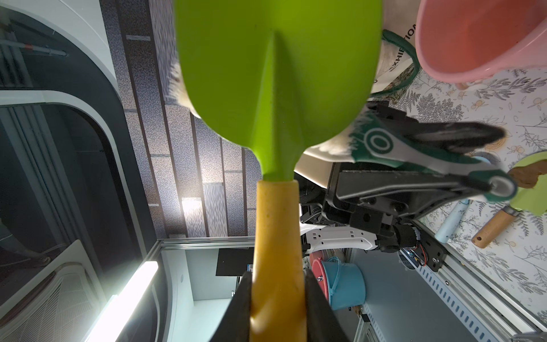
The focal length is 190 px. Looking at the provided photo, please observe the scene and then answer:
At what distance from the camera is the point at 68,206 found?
5.836ft

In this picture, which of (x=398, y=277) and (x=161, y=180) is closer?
(x=398, y=277)

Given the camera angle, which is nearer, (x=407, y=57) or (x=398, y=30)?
(x=398, y=30)

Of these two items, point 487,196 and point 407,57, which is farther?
point 407,57

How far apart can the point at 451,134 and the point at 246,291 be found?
0.116 m

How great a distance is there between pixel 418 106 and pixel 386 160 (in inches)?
23.19

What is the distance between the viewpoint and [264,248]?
0.073 meters

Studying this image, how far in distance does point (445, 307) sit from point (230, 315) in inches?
25.91

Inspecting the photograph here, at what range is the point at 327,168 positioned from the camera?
0.172 meters

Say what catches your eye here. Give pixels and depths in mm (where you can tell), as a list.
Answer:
- hand trowel (281, 59)
- pink bucket (473, 44): 321 mm

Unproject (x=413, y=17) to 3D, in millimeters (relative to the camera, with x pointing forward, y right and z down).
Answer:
(409, 293, -309)

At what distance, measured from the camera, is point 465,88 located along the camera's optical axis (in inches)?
16.94

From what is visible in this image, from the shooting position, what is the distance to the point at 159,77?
61.7 centimetres

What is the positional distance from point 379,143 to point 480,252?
1.637 ft

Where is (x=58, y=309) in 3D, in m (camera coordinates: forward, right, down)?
(1.527, -1.739, 1.019)

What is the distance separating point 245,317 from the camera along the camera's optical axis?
68 mm

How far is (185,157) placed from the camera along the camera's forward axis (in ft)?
2.362

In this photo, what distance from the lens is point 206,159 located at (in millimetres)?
731
